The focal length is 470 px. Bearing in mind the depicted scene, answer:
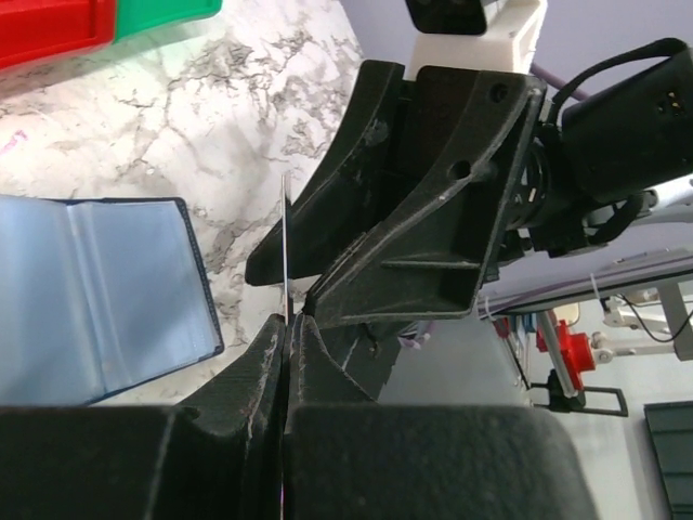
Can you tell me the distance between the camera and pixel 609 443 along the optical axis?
247.5 centimetres

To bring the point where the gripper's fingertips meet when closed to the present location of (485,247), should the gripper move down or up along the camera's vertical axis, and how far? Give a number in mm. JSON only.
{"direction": "up", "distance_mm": 26}

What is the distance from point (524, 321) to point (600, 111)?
38.16 inches

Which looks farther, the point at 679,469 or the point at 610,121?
the point at 679,469

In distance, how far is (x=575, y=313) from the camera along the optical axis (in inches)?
62.65

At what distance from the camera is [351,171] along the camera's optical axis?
0.214 m

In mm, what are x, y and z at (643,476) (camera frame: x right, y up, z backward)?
(1406, -1026, -2294)

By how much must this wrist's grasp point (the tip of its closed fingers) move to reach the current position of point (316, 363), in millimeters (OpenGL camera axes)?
(11, -1, 49)

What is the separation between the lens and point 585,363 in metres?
1.389

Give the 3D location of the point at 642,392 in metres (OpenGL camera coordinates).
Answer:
(1.568, -0.706, -2.575)

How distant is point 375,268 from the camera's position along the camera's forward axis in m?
0.182

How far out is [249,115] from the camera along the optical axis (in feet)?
1.301

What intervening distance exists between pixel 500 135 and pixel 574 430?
2.854 m

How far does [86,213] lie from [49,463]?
0.765 ft

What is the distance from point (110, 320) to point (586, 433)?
2.860m

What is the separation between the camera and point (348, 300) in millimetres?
178

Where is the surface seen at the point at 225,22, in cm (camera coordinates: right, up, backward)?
(-10.5, 20.7, -40.1)

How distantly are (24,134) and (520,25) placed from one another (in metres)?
0.238

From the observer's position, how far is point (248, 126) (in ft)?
1.282

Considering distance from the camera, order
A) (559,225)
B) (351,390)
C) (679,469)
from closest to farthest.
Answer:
(351,390)
(559,225)
(679,469)

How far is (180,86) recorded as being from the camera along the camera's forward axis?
331 mm

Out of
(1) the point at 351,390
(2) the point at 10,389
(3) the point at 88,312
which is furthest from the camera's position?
(3) the point at 88,312

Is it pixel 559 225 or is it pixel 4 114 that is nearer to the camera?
pixel 4 114

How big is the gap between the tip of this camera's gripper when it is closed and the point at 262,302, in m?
0.206

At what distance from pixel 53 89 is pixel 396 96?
18.5cm

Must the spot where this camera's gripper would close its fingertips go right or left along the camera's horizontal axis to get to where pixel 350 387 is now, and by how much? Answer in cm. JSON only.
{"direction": "right", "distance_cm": 1.8}
